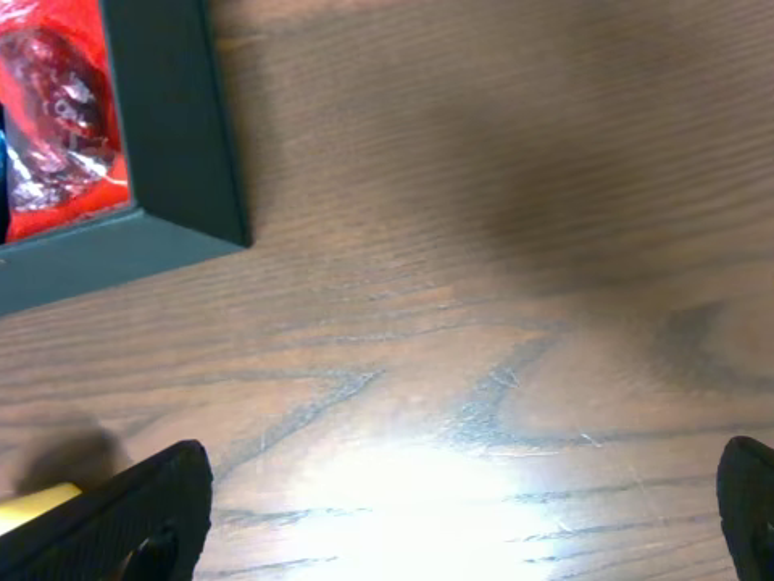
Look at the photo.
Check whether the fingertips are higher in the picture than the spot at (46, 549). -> yes
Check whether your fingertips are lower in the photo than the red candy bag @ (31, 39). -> yes
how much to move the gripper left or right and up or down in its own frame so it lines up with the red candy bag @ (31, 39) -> left by 18.8 cm / up by 7.6 cm
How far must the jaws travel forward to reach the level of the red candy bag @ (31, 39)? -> approximately 17.8 cm
